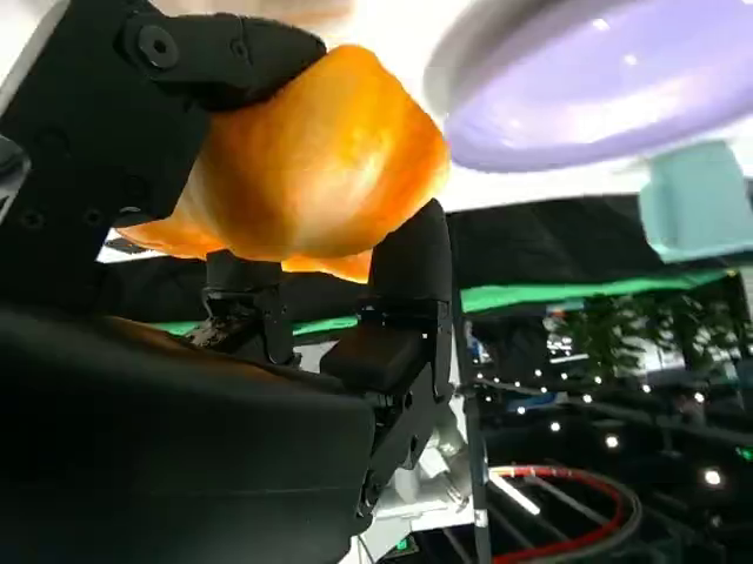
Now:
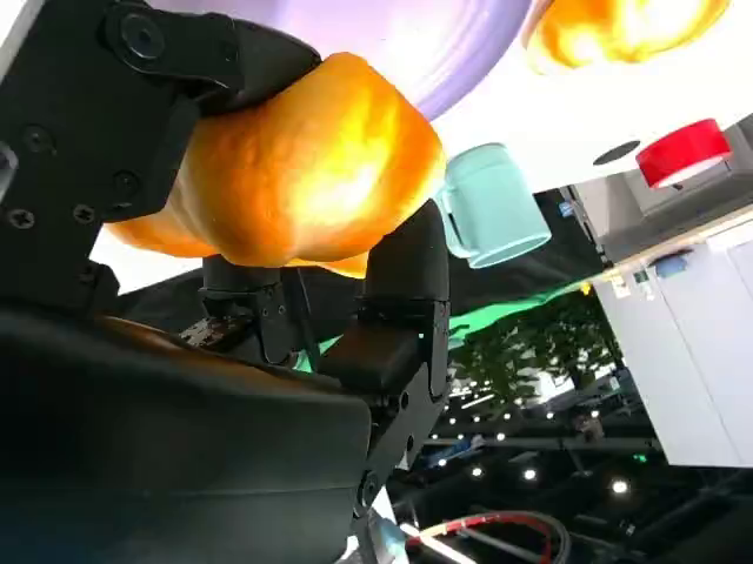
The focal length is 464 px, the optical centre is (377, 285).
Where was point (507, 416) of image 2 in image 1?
[598, 380]
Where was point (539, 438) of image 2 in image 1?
[629, 409]
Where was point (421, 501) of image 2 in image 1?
[494, 441]
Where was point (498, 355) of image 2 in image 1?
[604, 318]
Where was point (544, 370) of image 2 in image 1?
[653, 343]
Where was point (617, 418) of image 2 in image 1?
[725, 408]
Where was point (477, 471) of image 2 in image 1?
[555, 426]
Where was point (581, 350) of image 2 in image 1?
[702, 330]
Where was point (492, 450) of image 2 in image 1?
[575, 410]
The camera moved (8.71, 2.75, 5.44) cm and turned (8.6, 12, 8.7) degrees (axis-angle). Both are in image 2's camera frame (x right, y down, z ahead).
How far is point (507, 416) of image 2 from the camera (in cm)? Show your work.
Match in image 1: (598, 380)
Lens distortion: small
Without the rotation = (598, 380) rotated by (-8.6, -12, -8.7) degrees = (510, 418)
Disparity in x = 510 - 507 = 3 px, too small to triangulate
Depth ≈ 513.7 cm
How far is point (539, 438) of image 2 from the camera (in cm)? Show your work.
Match in image 1: (629, 409)
Lens distortion: small
Without the rotation = (629, 409) rotated by (-8.6, -12, -8.7) degrees = (542, 441)
Disparity in x = 542 - 539 = 3 px, too small to triangulate
Depth ≈ 491.1 cm
